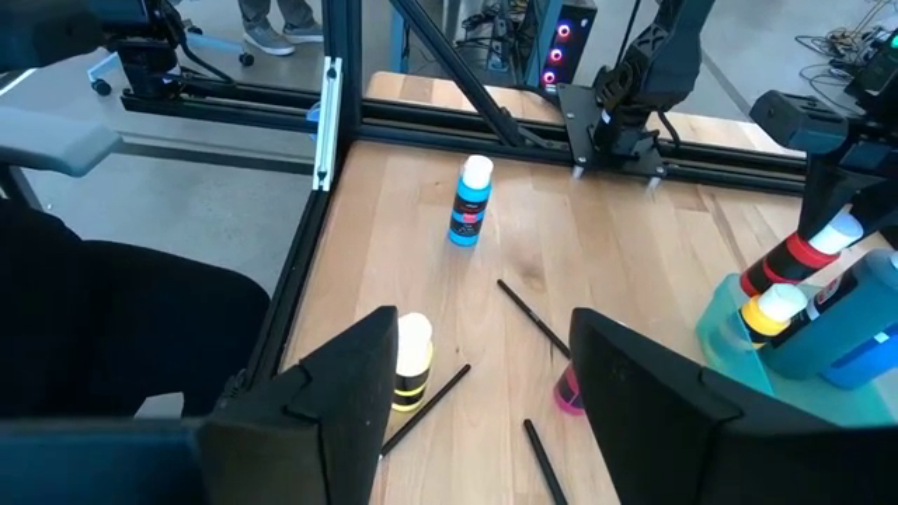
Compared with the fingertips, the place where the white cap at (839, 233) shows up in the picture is higher.
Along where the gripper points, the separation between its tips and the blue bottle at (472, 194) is 33.9 centimeters.
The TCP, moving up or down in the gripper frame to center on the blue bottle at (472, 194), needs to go 5.0 centimeters down.
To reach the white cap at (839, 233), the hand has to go right.
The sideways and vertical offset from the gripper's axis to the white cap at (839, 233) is 27.8 centimeters right and 5.0 centimeters down.
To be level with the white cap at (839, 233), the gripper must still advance 21.9 centimeters.
